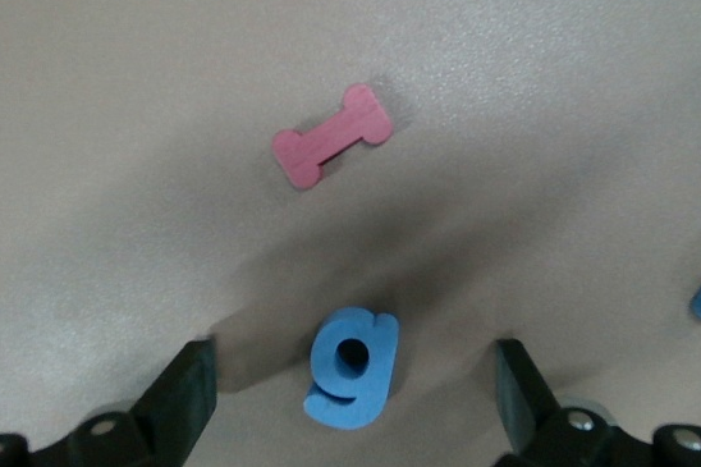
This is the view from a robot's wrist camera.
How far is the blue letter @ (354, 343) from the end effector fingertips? 2.0 cm
